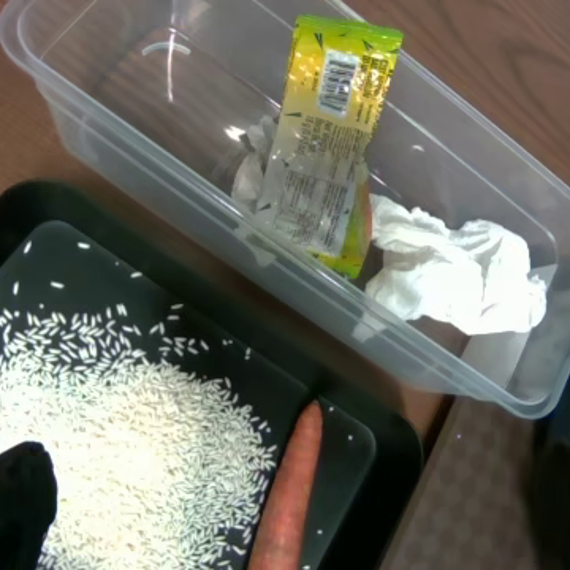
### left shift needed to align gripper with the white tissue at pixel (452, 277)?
No

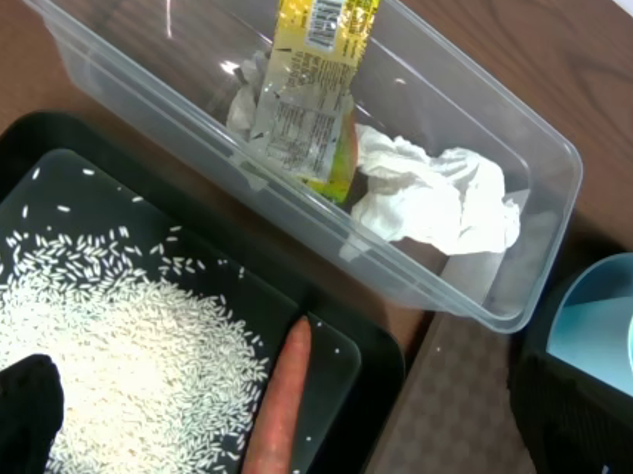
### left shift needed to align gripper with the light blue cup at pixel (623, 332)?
No

